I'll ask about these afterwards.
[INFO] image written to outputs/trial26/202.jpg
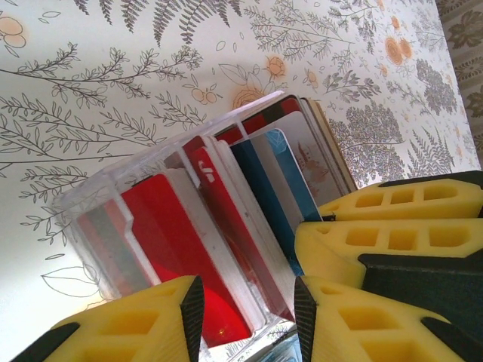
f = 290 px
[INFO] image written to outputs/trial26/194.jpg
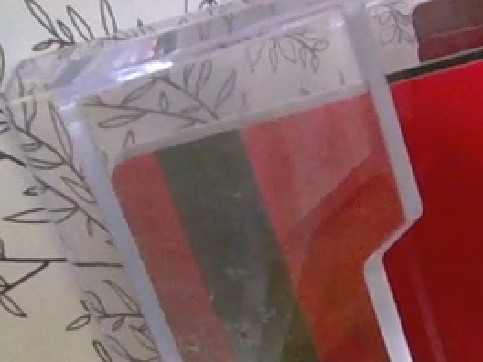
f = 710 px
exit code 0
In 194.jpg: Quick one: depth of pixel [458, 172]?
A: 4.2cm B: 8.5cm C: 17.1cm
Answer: B: 8.5cm
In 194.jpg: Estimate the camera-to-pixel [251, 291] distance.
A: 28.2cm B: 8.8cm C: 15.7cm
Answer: B: 8.8cm
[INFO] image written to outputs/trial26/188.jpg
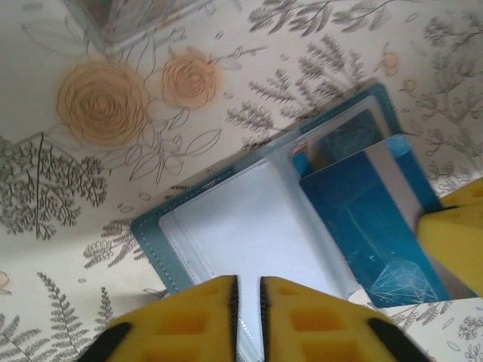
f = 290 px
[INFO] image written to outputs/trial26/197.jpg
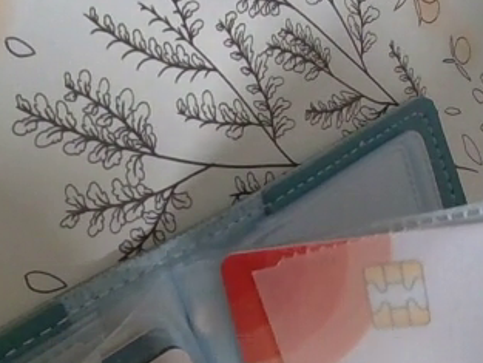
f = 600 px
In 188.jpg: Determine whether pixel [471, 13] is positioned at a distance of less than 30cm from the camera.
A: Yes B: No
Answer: A: Yes
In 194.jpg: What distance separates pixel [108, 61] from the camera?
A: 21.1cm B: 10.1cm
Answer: B: 10.1cm
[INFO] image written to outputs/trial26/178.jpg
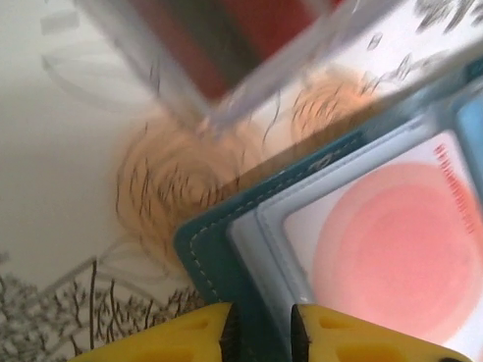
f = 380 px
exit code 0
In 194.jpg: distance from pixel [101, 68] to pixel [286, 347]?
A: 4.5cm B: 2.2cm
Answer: A: 4.5cm
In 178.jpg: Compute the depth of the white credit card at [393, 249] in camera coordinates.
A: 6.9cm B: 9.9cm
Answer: B: 9.9cm
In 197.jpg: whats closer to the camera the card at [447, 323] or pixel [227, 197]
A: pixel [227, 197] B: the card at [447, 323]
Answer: B: the card at [447, 323]
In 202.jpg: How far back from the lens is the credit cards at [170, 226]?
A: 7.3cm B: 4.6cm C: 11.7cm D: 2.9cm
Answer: C: 11.7cm
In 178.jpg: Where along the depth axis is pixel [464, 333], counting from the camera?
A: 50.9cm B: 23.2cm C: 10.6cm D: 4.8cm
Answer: C: 10.6cm
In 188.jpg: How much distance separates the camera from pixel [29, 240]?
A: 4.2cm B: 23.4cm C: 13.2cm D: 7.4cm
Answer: C: 13.2cm
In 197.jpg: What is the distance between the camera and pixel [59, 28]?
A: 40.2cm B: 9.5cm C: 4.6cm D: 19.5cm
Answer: B: 9.5cm
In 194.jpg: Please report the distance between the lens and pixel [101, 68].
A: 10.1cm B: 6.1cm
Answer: A: 10.1cm
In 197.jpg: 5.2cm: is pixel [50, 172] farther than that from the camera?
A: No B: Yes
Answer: B: Yes
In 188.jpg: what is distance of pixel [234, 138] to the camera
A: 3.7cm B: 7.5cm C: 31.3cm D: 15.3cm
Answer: D: 15.3cm
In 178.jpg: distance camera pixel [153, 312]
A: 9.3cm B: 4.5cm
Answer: A: 9.3cm
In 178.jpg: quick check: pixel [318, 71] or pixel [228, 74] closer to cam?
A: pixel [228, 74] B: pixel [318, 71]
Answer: A: pixel [228, 74]
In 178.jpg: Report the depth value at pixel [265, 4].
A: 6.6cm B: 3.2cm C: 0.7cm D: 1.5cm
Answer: A: 6.6cm
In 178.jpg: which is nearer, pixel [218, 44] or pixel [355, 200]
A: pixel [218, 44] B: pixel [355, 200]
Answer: A: pixel [218, 44]
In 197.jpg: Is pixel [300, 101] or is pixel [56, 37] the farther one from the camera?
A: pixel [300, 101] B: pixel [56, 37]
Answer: A: pixel [300, 101]
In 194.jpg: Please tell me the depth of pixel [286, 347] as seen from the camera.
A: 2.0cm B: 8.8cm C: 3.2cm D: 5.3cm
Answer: B: 8.8cm
